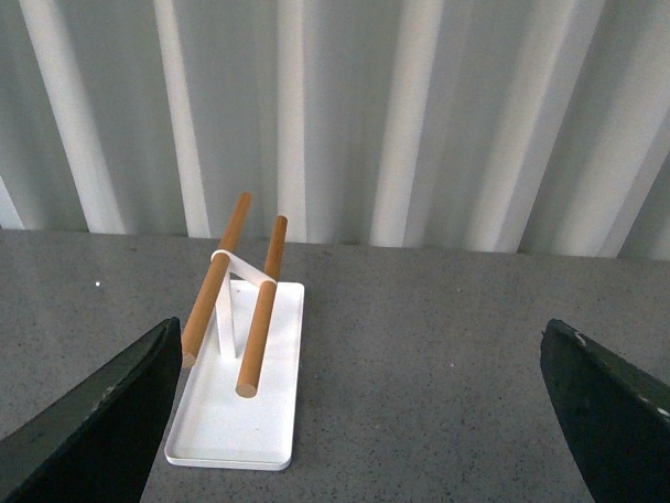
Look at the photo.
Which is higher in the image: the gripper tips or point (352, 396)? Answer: the gripper tips
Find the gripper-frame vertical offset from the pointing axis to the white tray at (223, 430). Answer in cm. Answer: 27 cm down
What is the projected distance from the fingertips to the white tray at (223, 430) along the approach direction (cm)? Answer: around 18 cm
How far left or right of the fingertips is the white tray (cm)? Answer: 9 cm left
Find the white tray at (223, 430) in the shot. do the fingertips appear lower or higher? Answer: higher
